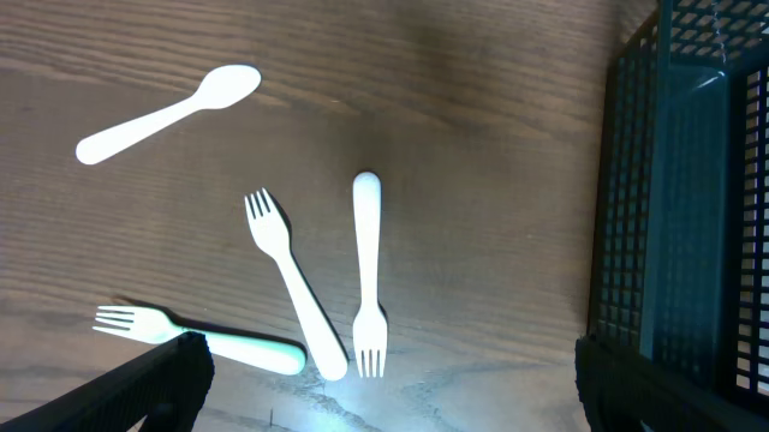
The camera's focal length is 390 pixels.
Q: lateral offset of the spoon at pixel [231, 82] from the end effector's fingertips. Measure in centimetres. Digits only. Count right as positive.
-12.9
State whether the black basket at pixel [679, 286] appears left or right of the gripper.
right
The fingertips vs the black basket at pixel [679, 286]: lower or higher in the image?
lower
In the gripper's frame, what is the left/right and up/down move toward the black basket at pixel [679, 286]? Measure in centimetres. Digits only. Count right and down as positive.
23.3, 11.3
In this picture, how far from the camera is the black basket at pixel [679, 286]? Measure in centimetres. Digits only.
30.8
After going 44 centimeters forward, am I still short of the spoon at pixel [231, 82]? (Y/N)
N
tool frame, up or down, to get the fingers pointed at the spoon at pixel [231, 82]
up
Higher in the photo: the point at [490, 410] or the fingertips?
the fingertips
